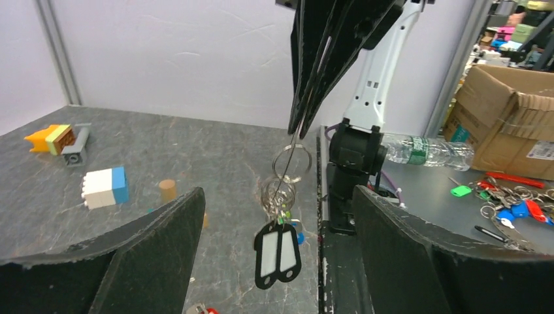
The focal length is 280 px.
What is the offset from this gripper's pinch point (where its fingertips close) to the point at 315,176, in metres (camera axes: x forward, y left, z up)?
(0.436, -0.073, -0.019)

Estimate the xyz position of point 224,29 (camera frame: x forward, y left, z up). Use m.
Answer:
(0.691, 0.140, 0.315)

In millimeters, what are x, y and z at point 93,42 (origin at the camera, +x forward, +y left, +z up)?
(738, 495, 303)

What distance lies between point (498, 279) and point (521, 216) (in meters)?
0.61

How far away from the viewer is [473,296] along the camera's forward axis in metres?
0.06

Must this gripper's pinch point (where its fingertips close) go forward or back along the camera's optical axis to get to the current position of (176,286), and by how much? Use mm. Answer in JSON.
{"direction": "back", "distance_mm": 41}

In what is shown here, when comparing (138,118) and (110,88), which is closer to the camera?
(138,118)

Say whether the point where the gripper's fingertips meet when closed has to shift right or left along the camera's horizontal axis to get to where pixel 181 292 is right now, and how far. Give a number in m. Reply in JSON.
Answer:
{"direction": "left", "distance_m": 0.039}

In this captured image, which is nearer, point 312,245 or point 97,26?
point 312,245

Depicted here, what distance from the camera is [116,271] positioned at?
70 mm

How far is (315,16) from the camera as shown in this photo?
14.7 centimetres

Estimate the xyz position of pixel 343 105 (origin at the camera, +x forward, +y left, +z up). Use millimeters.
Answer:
(756, -167, 140)

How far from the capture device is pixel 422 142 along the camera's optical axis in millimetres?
613

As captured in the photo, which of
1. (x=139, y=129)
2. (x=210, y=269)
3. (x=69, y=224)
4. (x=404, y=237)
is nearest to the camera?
(x=404, y=237)

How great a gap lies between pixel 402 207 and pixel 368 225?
433mm

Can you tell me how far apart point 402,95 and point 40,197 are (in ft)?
2.60

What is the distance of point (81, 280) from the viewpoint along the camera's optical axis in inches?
2.27

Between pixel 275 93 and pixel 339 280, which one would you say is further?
pixel 275 93

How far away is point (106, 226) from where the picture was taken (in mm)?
423

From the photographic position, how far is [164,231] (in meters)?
0.10

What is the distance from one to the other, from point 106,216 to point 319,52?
437 millimetres

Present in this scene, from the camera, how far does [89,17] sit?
707 millimetres

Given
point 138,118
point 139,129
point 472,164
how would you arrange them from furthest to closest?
1. point 138,118
2. point 139,129
3. point 472,164

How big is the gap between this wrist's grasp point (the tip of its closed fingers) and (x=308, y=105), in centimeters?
5.9

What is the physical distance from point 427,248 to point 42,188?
611 mm

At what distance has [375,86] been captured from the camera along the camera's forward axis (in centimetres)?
42.6

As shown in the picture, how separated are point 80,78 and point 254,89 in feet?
1.63
